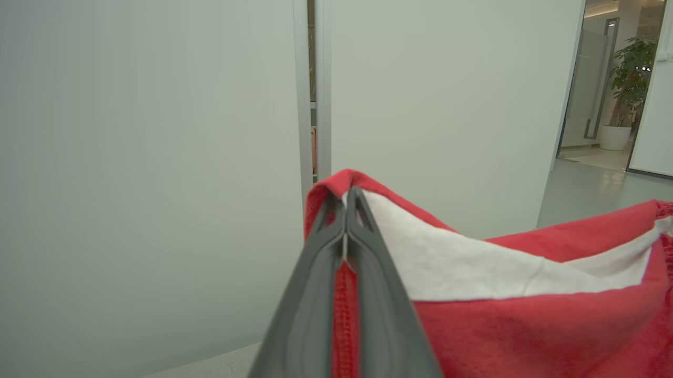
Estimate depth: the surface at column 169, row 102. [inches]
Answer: about 19.7 in
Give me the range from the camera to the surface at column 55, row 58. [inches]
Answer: about 16.2 in
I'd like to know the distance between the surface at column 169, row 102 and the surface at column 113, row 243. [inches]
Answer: about 13.0 in
